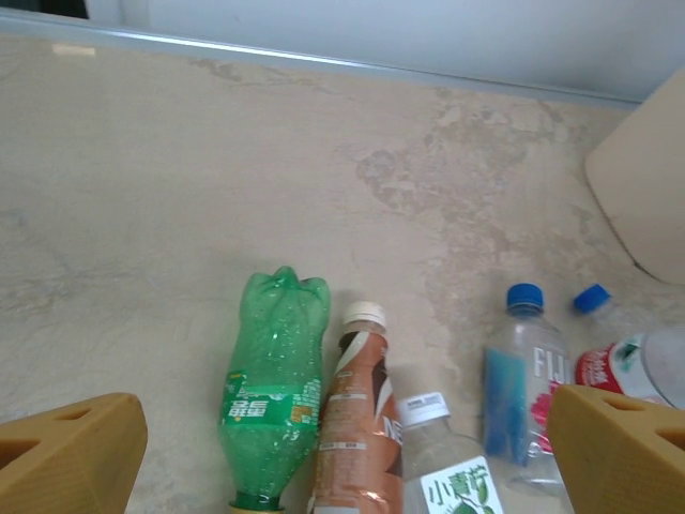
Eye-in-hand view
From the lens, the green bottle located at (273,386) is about 245 millimetres away.
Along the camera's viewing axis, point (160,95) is 394 millimetres out.
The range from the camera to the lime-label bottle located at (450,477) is 265 millimetres.
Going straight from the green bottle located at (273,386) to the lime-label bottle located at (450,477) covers 129 millimetres.
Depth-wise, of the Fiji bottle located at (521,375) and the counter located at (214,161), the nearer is the Fiji bottle.
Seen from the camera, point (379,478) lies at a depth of 235 millimetres.
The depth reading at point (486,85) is 571 millimetres.
